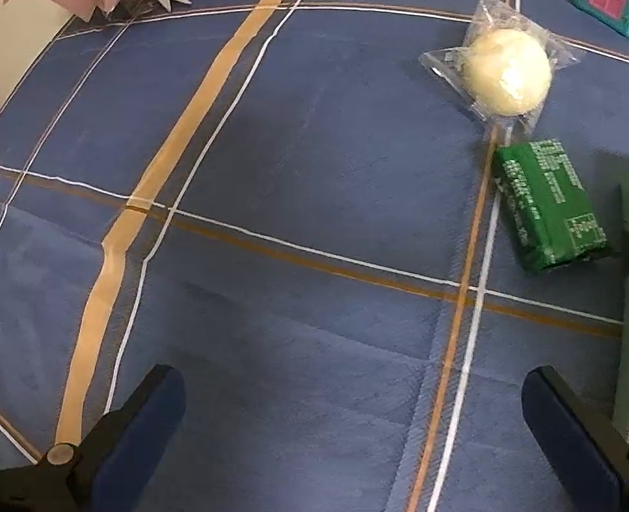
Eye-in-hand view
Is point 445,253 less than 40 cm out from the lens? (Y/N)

Y

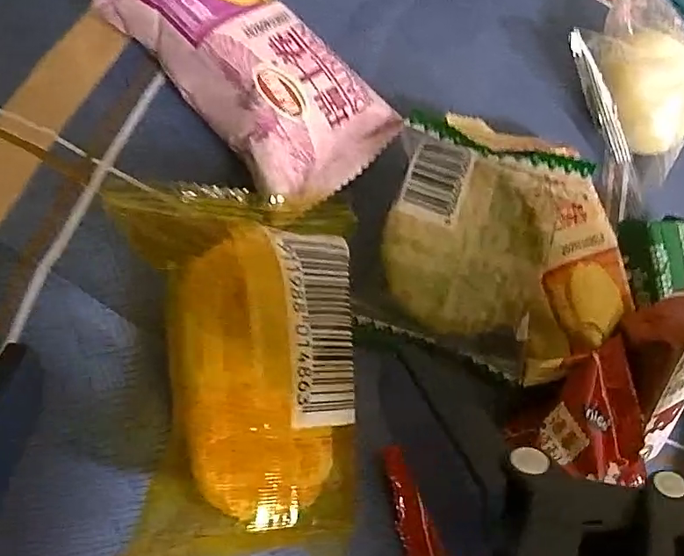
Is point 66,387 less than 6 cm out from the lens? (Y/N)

N

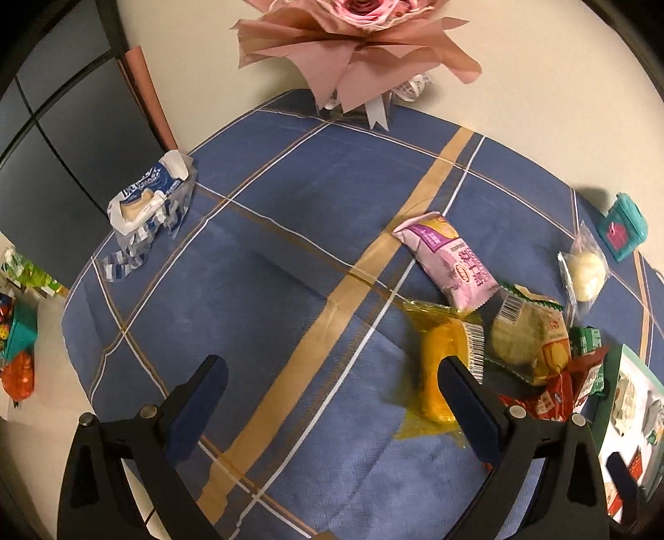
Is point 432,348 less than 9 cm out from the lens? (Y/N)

N

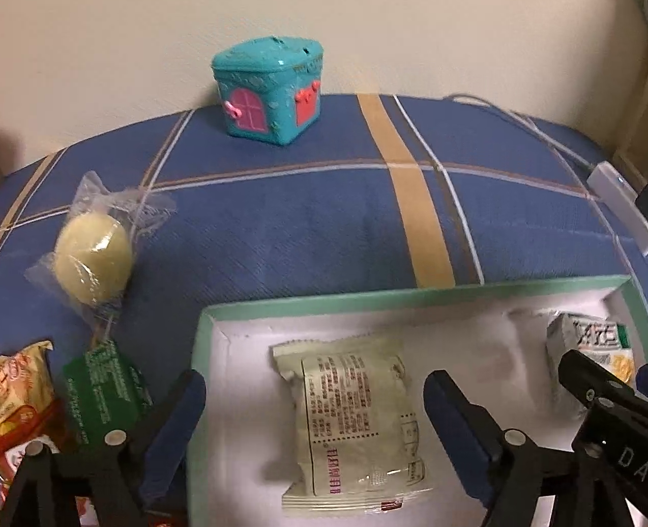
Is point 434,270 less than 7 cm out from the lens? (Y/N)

N

